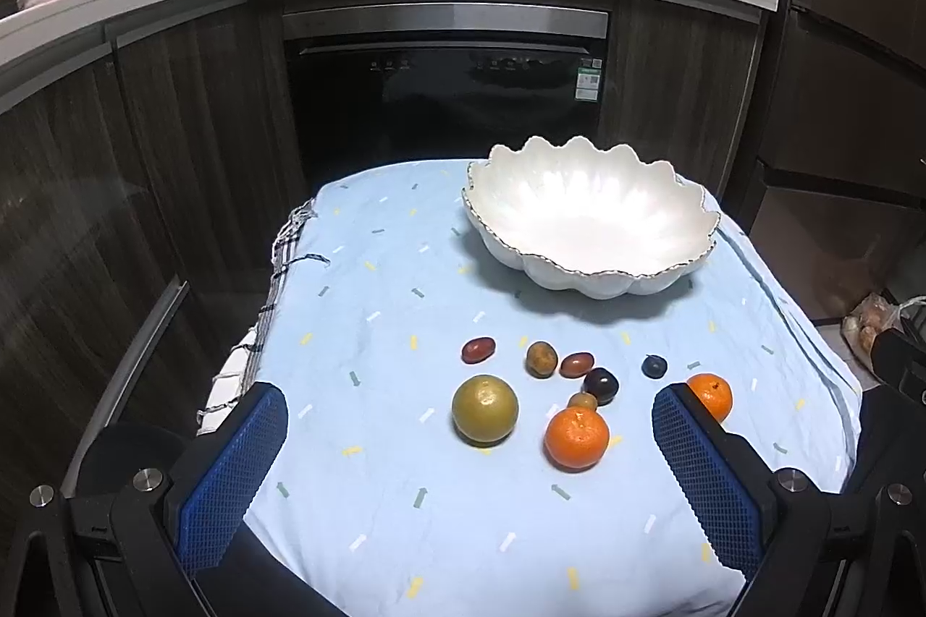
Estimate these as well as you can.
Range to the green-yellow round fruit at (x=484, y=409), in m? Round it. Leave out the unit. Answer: 0.29
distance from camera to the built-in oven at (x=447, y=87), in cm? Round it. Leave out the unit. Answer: 76
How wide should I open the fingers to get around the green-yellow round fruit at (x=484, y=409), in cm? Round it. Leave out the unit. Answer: 5
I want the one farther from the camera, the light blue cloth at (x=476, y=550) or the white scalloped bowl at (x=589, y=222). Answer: white scalloped bowl
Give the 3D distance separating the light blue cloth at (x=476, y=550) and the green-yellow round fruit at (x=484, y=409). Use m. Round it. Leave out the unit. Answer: 0.10
